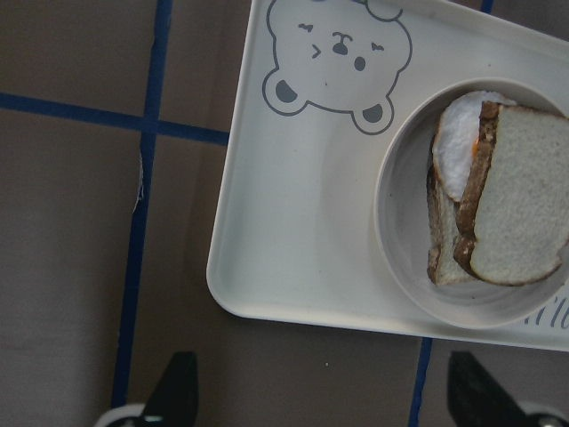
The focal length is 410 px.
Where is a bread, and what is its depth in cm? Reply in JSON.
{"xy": [512, 217], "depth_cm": 29.1}
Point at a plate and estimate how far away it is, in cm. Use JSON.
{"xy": [475, 304], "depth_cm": 33.5}
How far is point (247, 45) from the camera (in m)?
0.29
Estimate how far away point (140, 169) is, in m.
0.29
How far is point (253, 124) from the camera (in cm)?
30.0
